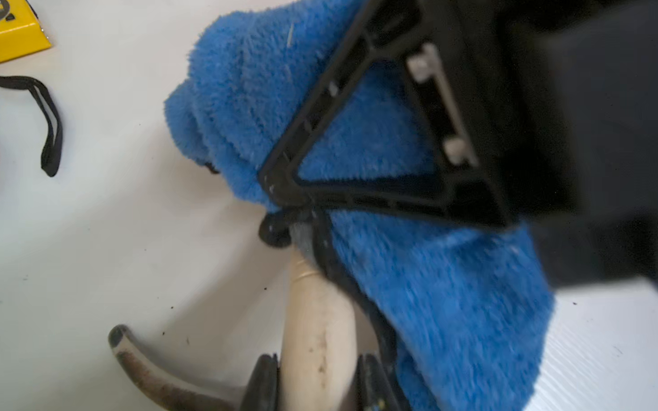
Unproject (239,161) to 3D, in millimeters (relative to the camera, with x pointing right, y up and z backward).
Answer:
(-34, 16, -112)

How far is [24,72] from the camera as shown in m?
0.224

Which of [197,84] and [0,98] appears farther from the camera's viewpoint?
[0,98]

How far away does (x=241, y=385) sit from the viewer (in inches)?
6.00

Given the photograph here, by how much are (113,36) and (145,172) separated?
145mm

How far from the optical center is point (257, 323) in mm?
166

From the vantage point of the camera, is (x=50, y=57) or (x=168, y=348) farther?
(x=50, y=57)

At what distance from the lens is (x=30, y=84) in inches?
8.26

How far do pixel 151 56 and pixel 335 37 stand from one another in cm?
23.8

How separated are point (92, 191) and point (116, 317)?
8.1cm

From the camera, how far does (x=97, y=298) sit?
6.35 inches

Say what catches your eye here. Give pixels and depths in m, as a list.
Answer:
- blue rag [424,281]: 0.097 m

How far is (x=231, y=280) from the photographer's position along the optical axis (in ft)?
0.572

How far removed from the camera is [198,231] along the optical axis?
185mm

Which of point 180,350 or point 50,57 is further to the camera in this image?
point 50,57

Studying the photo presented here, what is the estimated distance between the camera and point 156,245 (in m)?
0.178

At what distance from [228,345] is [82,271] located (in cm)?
9.4

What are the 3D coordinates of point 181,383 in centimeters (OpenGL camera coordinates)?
(-7.4, -8.3, -14.8)
